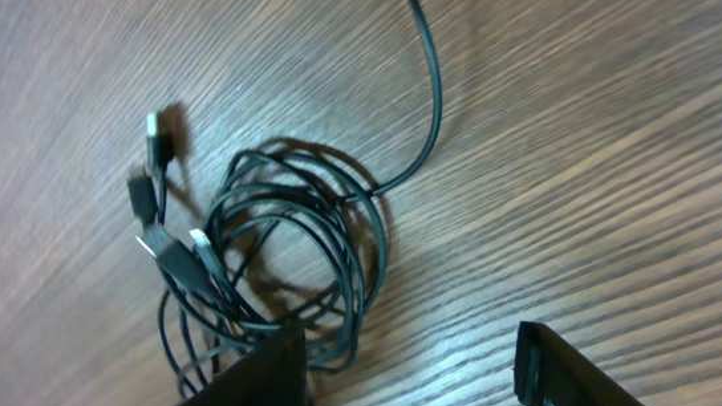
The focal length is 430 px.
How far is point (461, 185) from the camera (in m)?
0.184
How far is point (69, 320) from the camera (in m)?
0.318
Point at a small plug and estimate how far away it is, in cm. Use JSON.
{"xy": [161, 141], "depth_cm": 22.8}
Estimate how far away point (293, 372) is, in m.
0.085
